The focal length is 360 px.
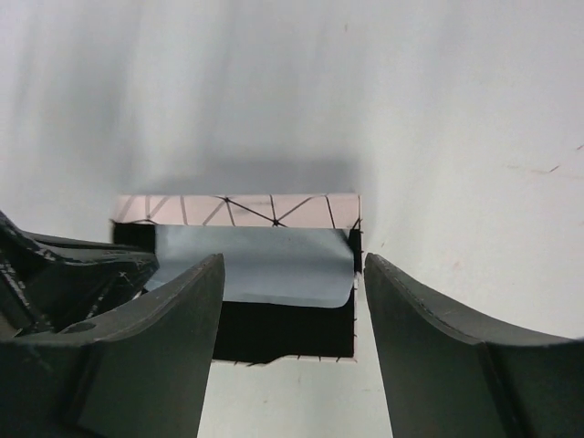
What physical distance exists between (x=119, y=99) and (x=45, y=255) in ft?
0.53

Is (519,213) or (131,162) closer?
(519,213)

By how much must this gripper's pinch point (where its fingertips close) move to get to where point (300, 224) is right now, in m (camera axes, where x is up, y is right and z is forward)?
(0.015, 0.004, 0.067)

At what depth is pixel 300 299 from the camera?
237 mm

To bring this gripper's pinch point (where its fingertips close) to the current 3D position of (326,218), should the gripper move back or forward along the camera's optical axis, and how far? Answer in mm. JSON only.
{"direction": "forward", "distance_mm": 66}

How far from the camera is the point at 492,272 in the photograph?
226 mm

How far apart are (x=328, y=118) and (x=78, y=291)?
0.589 feet

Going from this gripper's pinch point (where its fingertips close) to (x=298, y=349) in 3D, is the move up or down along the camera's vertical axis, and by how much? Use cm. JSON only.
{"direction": "down", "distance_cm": 6.0}

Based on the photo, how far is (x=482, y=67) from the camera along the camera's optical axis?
0.23m

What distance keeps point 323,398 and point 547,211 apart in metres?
0.19

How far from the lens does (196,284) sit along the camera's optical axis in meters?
0.11

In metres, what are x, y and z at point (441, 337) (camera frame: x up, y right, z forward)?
(-0.023, 0.029, 0.071)

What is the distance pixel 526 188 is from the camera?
22.3cm

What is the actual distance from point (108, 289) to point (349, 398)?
167 mm

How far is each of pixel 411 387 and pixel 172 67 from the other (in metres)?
0.26

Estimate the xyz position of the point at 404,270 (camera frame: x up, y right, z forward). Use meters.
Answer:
(-0.032, 0.071, 0.234)

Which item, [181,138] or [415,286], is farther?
[181,138]

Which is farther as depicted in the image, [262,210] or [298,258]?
[298,258]

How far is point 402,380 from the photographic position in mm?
98

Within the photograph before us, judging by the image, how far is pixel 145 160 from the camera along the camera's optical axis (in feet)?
0.86

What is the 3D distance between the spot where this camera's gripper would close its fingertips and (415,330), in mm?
71

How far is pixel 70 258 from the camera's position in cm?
16.0

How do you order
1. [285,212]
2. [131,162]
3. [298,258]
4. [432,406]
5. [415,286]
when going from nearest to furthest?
[432,406]
[415,286]
[285,212]
[298,258]
[131,162]

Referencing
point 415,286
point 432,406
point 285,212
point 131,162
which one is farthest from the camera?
point 131,162

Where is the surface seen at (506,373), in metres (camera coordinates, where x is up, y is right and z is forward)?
(-0.022, 0.030, 0.050)

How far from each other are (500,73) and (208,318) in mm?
230

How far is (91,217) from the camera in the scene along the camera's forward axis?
0.882ft
